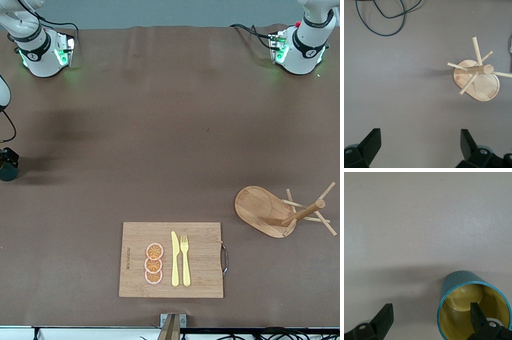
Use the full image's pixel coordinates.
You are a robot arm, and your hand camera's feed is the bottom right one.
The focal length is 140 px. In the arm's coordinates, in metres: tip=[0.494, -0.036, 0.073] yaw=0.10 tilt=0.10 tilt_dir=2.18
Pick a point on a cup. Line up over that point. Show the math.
Cup: pixel (462, 298)
Where the gripper would land: (436, 289)
Gap right in the picture ≈ 0.045 m
Gap up in the picture ≈ -0.015 m
Picture right, in the arm's axes = (cos(yaw), sin(yaw)) = (cos(0.10), sin(0.10)) = (0.995, 0.100)
Picture up, in the arm's axes = (-sin(yaw), cos(yaw)) = (-0.100, 0.995)
Move = gap right × picture right + gap up × picture up = 0.045 × (0.995, 0.100) + (-0.015) × (-0.100, 0.995) = (0.046, -0.010) m
New position = tip + move = (0.494, -0.036) + (0.046, -0.010) = (0.540, -0.046) m
Distance to move = √(0.046² + (-0.010)²) = 0.047 m
Already lined up (within 0.02 m)? 0.047 ≥ 0.02, so no
